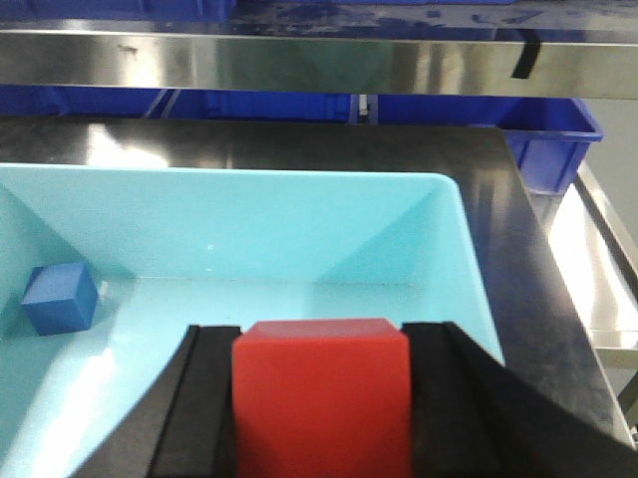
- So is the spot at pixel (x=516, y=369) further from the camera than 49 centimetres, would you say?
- Nope
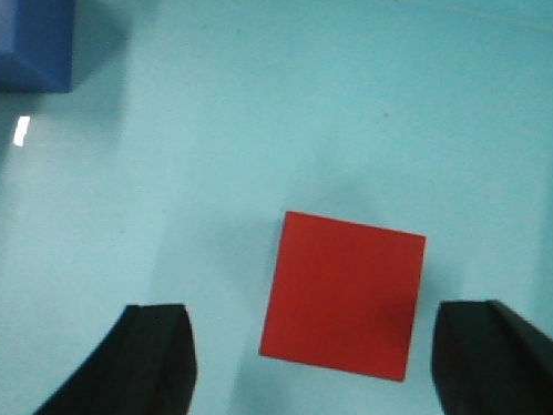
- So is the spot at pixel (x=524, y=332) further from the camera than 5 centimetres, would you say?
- Yep
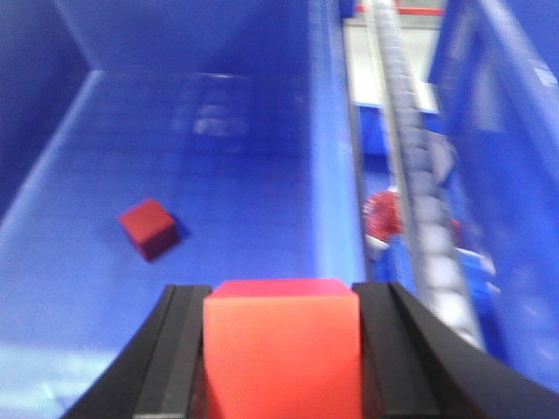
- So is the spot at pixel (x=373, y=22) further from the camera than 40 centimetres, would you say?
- Yep
